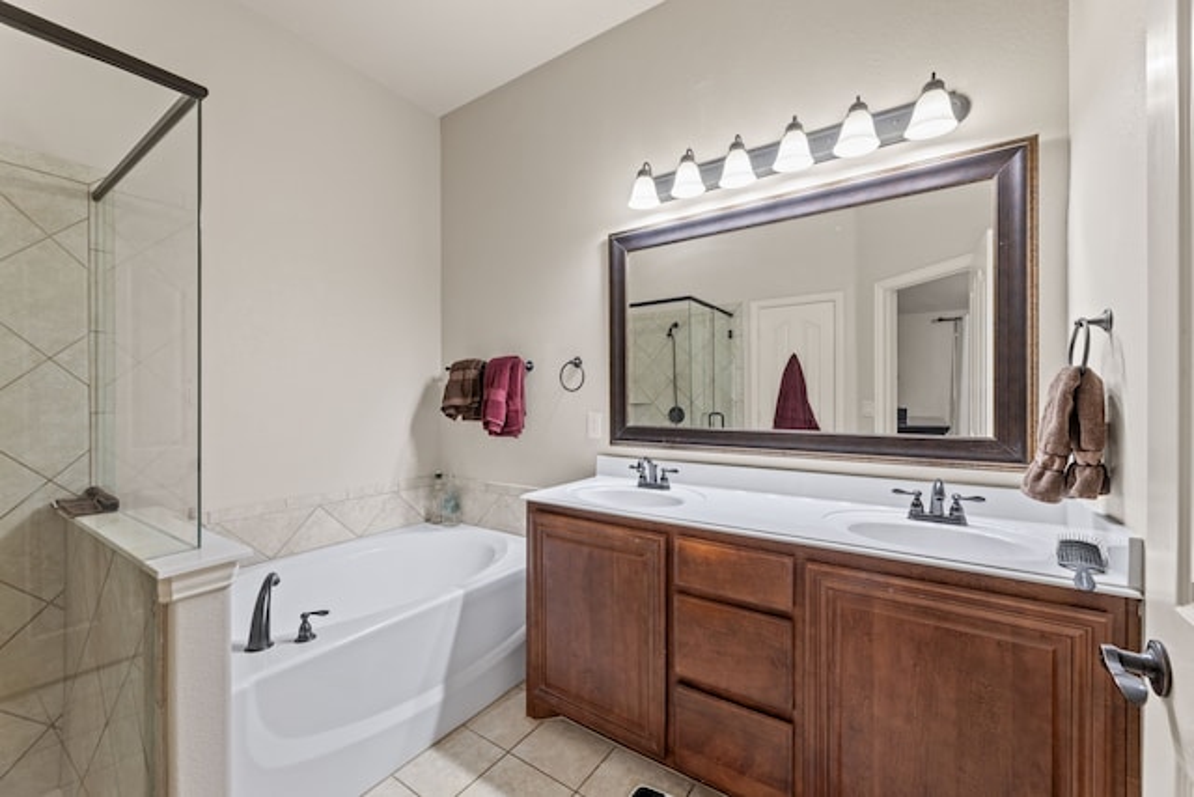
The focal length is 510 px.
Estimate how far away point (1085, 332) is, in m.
1.149
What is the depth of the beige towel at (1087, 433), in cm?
110.6
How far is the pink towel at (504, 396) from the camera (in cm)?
248.4
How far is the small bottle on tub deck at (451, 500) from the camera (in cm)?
278.7
